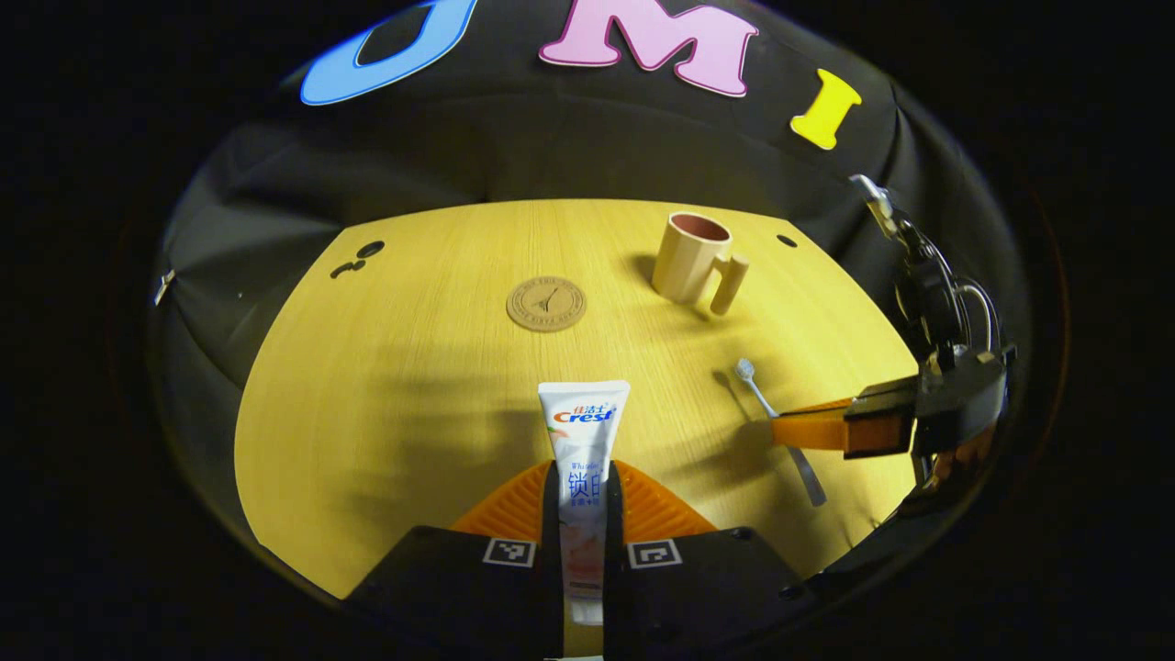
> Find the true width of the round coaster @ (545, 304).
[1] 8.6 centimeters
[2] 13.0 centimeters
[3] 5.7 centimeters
[1]
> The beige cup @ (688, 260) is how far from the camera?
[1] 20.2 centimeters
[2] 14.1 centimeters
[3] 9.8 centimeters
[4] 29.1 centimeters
[4]
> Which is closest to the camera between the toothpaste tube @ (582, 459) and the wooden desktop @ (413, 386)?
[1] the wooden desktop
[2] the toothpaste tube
[2]
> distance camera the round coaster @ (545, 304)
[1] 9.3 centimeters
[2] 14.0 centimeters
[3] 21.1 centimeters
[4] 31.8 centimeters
[4]
